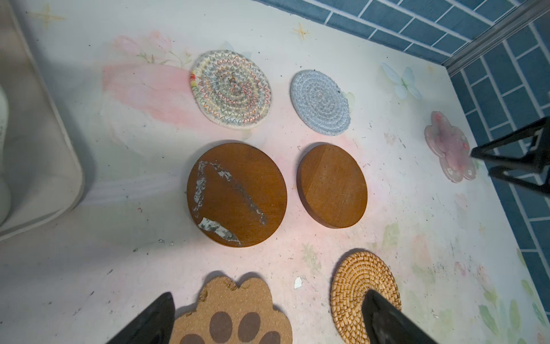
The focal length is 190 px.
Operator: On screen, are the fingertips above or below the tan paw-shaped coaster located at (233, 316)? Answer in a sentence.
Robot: In the picture, the fingertips are above the tan paw-shaped coaster located at (233, 316).
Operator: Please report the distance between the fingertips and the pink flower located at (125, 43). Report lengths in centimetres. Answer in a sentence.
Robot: Right now, the pink flower located at (125, 43) is 27.7 cm from the gripper tips.
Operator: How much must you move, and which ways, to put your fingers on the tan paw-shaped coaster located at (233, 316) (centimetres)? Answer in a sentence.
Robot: To land the fingertips on the tan paw-shaped coaster located at (233, 316), translate the gripper 3.1 cm left, 9.4 cm down and 5.0 cm forward.
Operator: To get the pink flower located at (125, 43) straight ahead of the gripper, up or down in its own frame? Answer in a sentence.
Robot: For pointing at the pink flower located at (125, 43), the required vertical shift in gripper coordinates is up.
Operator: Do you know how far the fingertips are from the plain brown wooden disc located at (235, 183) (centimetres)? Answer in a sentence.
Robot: The straight-line distance between the gripper tips and the plain brown wooden disc located at (235, 183) is 13.2 cm.
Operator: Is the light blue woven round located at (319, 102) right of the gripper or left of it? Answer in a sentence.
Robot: To grasp the light blue woven round located at (319, 102), the jaws have to slide right.
